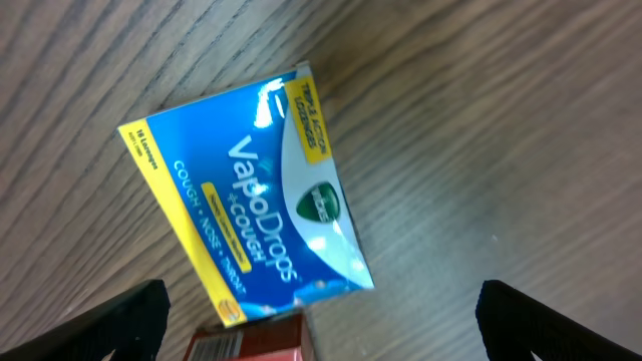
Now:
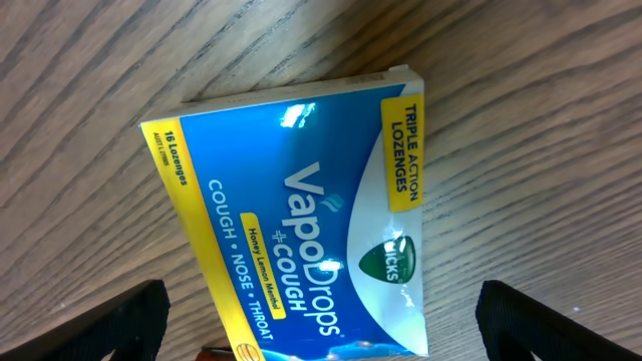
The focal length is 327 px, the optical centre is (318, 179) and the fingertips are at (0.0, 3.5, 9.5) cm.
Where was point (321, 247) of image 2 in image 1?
[265, 201]
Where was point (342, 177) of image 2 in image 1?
[269, 144]
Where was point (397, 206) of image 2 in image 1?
[312, 158]
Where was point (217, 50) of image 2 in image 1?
[170, 71]
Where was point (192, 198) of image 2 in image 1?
[163, 178]
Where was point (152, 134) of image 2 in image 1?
[128, 134]
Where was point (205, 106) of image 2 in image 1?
[164, 110]
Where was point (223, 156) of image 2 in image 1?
[181, 142]
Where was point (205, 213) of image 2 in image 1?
[174, 188]
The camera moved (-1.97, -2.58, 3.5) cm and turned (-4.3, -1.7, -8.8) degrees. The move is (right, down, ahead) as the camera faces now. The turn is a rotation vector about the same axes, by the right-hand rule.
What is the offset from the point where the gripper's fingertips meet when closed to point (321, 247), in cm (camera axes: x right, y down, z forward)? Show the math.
In image 1: (265, 201)
Lens distortion: small
Without the rotation = (265, 201) rotated by (4.3, 1.7, 8.8) degrees = (274, 169)
Shift in y = 169 - 247 = -78 px
Pixels from centre = 169 - 179 = -10 px
Depth = (focal length × move down - pixels from centre × move ahead) / shift = (327 × (-2.58) - (-10) × 3.5) / (-78) = (-843.66 - (-35)) / (-78) = -808.66 / (-78) = 10.4 cm
Right of the camera = (x - centre x) × depth / focal length = (321 - 318) × 10.4 / 327 = 0.1 cm
Down from the camera = (y - centre y) × depth / focal length = (247 - 179) × 10.4 / 327 = 2.2 cm
Offset = (right, down, depth) - fingertips = (0.1, 2.2, 10.4) - (0.0, 3.5, 9.5) = (0.1, -1.3, 0.9) cm
Would closing now pinch that exact spot? maybe
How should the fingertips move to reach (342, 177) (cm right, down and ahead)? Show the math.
In image 1: (269, 144)
Lens distortion: small
Without the rotation = (269, 144) rotated by (4.3, 1.7, 8.8) degrees = (286, 113)
Shift in y = 113 - 177 = -64 px
Pixels from centre = 113 - 179 = -66 px
Depth = (focal length × move down - pixels from centre × move ahead) / shift = (327 × (-2.58) - (-66) × 3.5) / (-64) = (-843.66 - (-231)) / (-64) = -612.66 / (-64) = 9.6 cm
Right of the camera = (x - centre x) × depth / focal length = (342 - 318) × 9.6 / 327 = 0.7 cm
Down from the camera = (y - centre y) × depth / focal length = (177 - 179) × 9.6 / 327 = -0.1 cm
Offset = (right, down, depth) - fingertips = (0.7, -0.1, 9.6) - (0.0, 3.5, 9.5) = (0.7, -3.6, 0.1) cm
Would closing now pinch that exact spot? no
